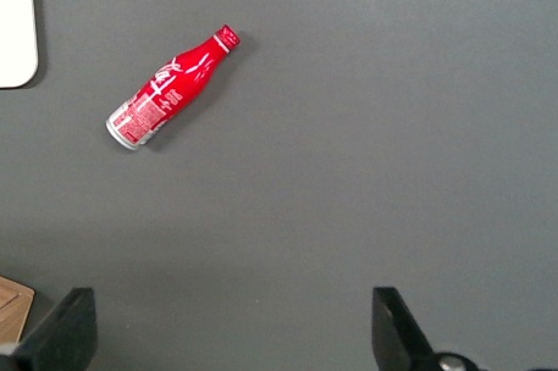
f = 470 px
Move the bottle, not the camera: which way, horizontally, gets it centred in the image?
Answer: Right.
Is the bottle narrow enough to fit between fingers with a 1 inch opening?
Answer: No.
